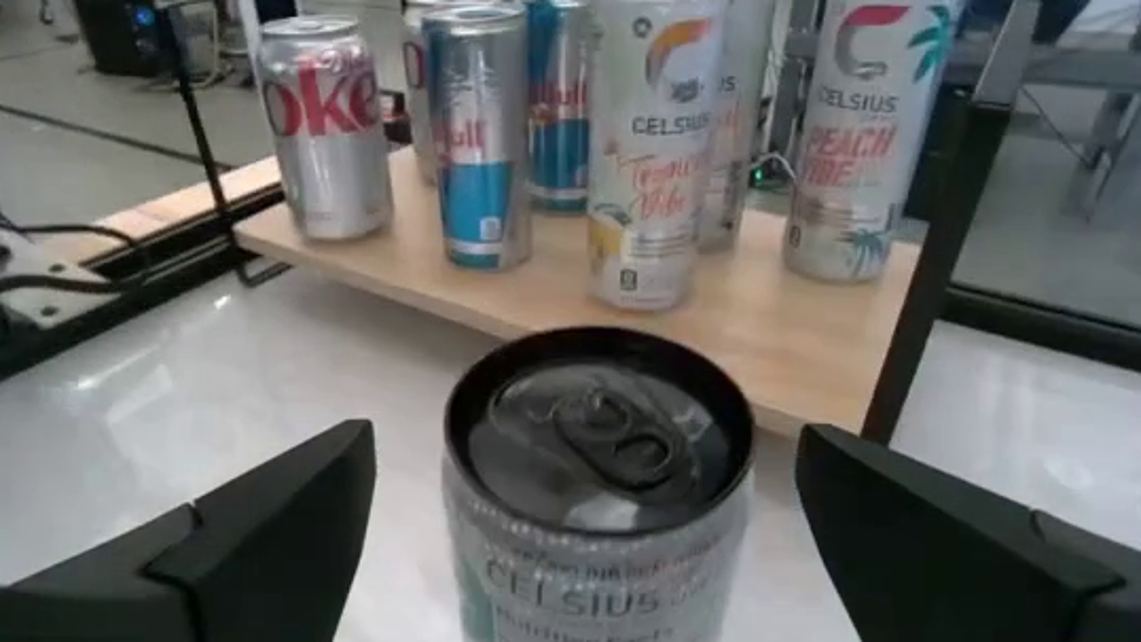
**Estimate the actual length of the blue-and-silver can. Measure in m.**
About 0.13 m.

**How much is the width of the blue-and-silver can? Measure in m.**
I'd put it at 0.05 m.

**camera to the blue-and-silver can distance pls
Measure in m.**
Somewhere near 0.35 m.

